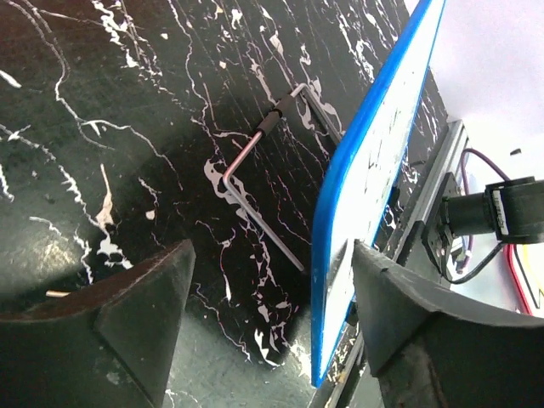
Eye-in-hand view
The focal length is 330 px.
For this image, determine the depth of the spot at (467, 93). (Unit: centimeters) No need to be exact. 68 cm.
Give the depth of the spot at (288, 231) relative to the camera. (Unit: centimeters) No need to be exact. 28 cm.
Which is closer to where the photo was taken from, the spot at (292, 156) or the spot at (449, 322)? The spot at (449, 322).
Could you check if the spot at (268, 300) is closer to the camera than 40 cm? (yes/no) Yes.
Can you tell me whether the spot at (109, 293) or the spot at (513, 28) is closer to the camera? The spot at (109, 293).
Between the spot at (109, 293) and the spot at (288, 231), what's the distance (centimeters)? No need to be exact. 20 cm.
